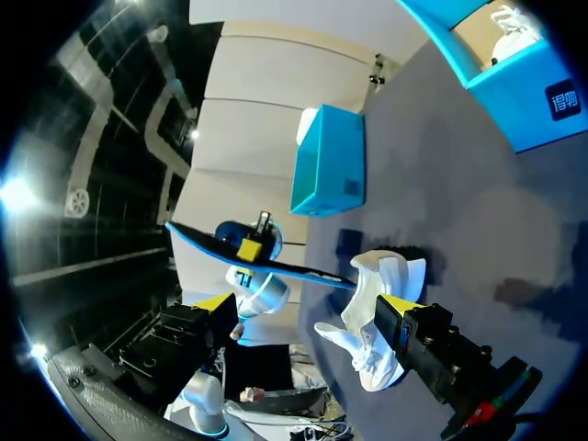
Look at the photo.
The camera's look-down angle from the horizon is 10°.
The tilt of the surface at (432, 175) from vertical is 90°.
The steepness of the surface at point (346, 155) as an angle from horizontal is 89°.
